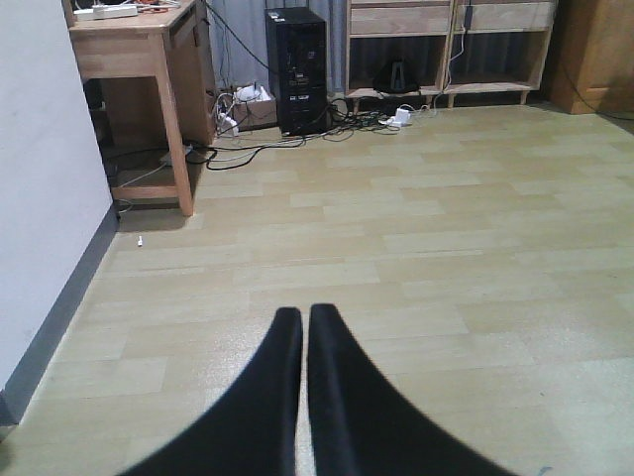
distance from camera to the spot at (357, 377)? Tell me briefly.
The z-distance from the camera to the spot at (357, 377) is 8.4 centimeters.
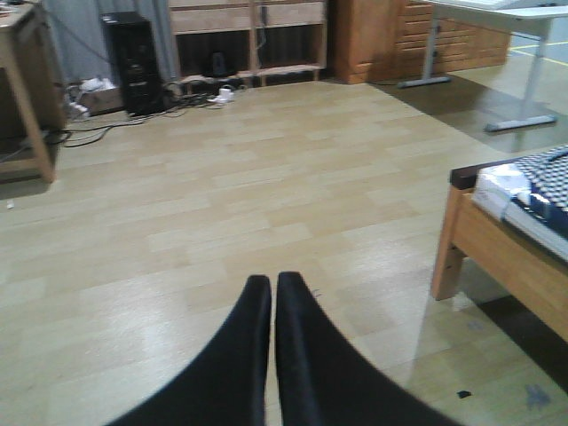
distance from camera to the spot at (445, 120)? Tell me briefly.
The z-distance from the camera to the spot at (445, 120) is 273.2 centimeters.
